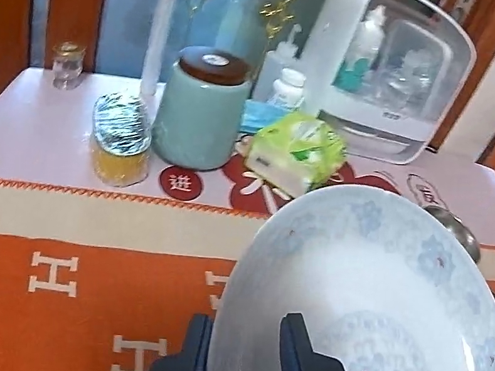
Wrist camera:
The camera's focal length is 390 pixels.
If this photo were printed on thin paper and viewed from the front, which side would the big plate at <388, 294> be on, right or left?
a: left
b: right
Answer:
b
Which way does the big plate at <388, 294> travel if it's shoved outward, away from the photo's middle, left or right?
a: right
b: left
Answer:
a
